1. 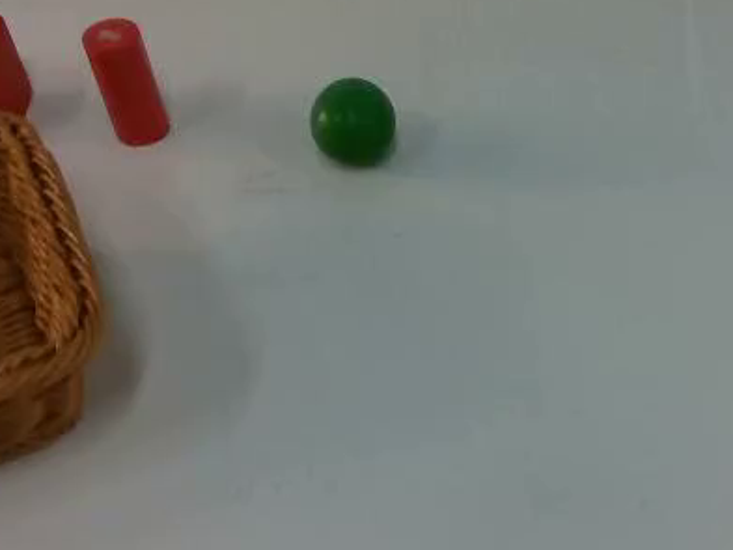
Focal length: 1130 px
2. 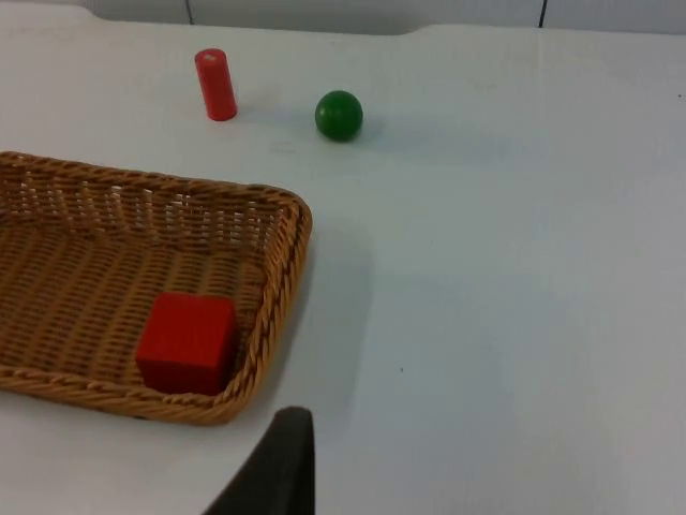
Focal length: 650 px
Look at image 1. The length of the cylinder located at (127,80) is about 67 millimetres.
